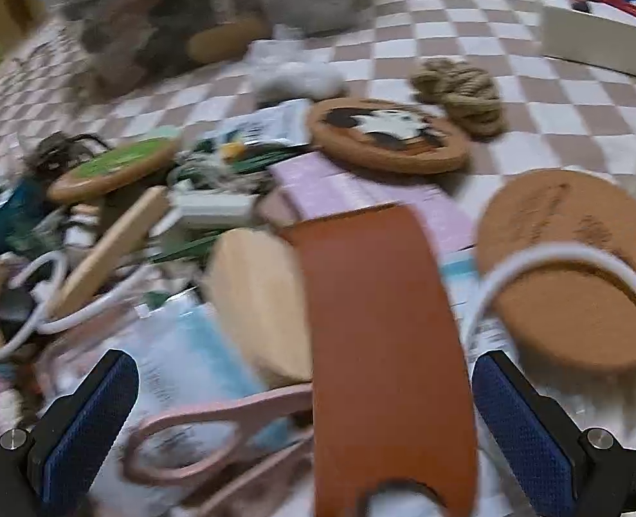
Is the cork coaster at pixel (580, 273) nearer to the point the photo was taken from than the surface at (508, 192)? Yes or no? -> Yes.
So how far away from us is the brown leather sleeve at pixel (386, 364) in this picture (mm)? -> 112 millimetres.
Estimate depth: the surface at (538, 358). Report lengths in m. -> 0.120 metres.
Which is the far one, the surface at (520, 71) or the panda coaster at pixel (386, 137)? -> The surface at (520, 71).
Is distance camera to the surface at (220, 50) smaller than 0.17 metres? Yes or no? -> No.
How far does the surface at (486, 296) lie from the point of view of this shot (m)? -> 0.128 metres.
